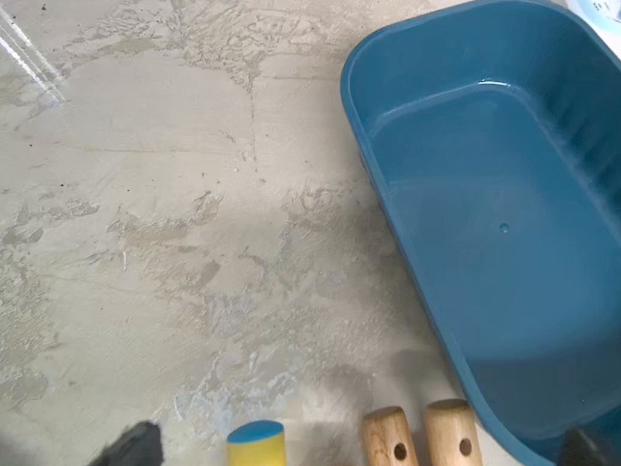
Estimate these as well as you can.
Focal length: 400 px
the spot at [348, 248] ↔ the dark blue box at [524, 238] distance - 4 in.
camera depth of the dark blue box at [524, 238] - 10 in.
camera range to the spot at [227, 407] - 9 in.
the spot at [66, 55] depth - 15 in.
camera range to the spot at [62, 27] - 15 in.
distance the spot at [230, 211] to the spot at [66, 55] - 8 in.
